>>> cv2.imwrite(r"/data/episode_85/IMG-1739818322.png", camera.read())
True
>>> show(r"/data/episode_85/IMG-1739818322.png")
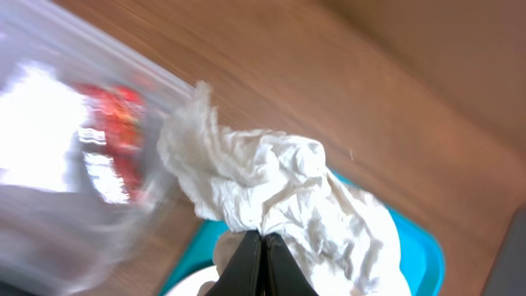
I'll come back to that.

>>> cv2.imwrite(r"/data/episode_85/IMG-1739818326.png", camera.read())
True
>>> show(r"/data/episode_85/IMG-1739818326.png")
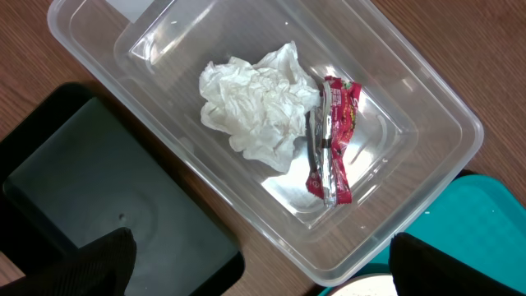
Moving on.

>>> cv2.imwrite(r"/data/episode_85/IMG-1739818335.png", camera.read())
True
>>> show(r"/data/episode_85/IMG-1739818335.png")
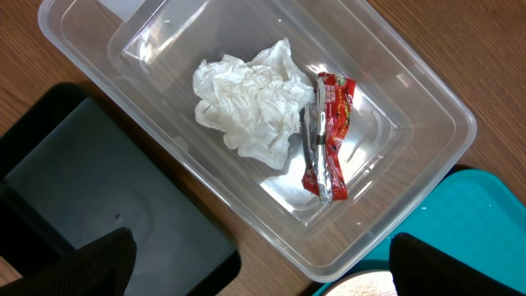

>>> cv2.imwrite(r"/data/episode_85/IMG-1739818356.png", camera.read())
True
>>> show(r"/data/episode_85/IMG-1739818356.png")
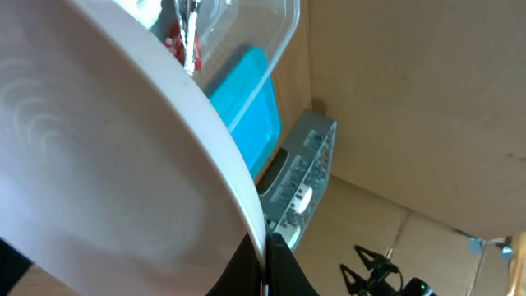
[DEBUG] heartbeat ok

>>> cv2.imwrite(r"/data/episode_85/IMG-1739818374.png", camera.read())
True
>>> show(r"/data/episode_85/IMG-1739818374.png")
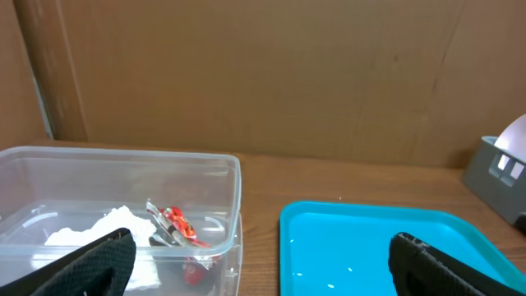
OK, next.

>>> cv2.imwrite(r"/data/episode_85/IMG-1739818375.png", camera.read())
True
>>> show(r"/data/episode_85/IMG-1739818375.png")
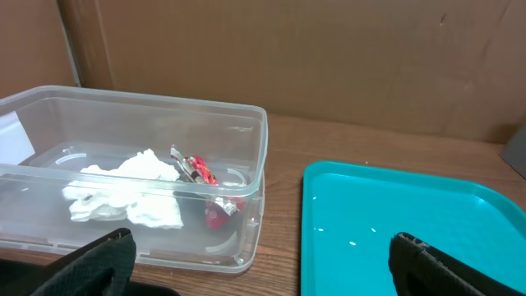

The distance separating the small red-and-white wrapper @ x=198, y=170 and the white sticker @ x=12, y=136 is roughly 225 millimeters.
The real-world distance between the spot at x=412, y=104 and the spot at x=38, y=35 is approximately 810 millimeters.
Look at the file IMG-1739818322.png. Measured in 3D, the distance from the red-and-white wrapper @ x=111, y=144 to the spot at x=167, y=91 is 90 millimeters.
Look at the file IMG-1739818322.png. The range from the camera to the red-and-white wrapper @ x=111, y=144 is 273 millimeters.
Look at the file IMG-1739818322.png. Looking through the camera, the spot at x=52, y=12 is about 305 millimeters away.
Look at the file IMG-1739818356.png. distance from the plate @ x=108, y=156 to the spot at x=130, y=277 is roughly 73 millimeters
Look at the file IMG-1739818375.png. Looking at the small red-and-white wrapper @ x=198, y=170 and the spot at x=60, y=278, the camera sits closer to the spot at x=60, y=278.
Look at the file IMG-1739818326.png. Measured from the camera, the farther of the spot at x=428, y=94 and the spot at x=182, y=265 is the spot at x=182, y=265.
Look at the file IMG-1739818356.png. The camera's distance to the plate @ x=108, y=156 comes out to 105 millimeters.
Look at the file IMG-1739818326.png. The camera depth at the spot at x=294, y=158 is 311 millimeters.
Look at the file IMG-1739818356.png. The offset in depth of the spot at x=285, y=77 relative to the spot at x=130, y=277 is 463 millimeters.
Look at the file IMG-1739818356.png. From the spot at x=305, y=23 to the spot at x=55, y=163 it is 581 millimeters.
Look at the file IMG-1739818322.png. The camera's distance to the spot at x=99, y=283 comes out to 287 millimeters.
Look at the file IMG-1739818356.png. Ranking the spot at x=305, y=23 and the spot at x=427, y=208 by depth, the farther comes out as the spot at x=427, y=208.
